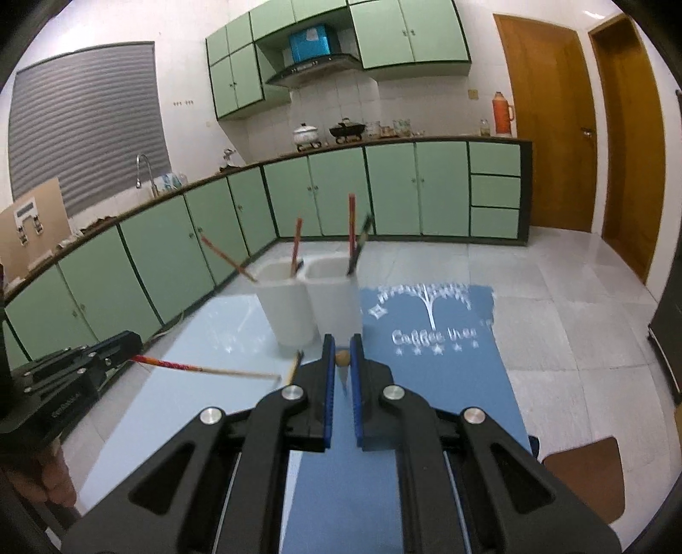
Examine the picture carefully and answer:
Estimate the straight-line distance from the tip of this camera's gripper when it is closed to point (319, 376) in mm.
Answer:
42

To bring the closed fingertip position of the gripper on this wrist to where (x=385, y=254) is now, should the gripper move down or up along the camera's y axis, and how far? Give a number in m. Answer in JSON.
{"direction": "up", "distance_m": 0.209}

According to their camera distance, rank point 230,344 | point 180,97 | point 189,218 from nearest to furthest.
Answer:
point 230,344
point 189,218
point 180,97

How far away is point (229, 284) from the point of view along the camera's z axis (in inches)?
71.53

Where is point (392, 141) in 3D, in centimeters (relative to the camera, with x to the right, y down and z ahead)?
(34.8, -94.5, 159.6)

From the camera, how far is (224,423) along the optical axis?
0.062 m

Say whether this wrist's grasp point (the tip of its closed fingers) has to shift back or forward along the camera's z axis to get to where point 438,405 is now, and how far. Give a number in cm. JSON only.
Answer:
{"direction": "forward", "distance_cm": 14.1}

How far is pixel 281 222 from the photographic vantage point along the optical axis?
7.590 feet

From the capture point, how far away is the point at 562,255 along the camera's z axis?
4.616ft

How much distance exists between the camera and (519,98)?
140.5cm

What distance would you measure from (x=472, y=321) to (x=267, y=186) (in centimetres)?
216.9

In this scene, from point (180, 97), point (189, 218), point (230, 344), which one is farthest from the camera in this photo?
point (180, 97)

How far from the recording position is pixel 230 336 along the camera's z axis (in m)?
0.449

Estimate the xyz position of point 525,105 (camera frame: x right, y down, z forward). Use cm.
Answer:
(154.6, -146.1, 141.4)

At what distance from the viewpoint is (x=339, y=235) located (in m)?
2.164

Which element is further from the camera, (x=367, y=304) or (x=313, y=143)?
(x=313, y=143)

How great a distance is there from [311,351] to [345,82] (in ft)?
7.992

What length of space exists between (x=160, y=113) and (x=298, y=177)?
142.8 cm

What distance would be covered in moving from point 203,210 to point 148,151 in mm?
855

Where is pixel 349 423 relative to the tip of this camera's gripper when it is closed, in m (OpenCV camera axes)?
(0.008, 0.132, 0.143)

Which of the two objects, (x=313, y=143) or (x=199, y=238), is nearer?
(x=199, y=238)

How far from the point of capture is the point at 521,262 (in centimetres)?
142.4

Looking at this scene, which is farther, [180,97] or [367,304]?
[180,97]

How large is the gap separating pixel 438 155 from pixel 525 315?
1149mm

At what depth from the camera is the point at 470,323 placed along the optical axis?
14.92 inches

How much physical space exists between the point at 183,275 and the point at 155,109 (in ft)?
4.999

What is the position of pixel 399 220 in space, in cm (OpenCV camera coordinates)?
(43.1, -43.8, 189.5)
